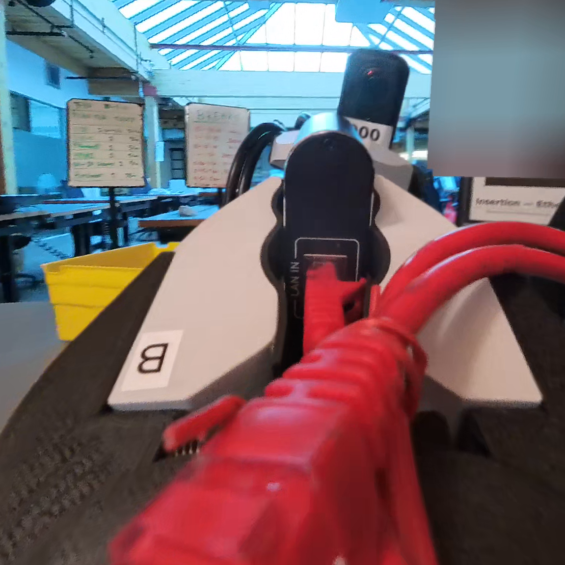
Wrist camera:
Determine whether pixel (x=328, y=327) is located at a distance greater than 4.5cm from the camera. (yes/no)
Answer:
yes
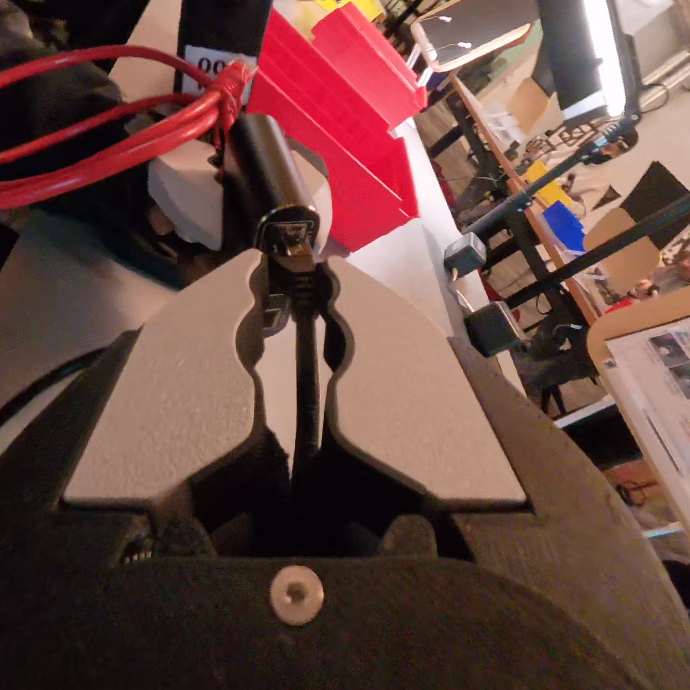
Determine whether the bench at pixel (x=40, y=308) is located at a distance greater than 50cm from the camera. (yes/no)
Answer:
no
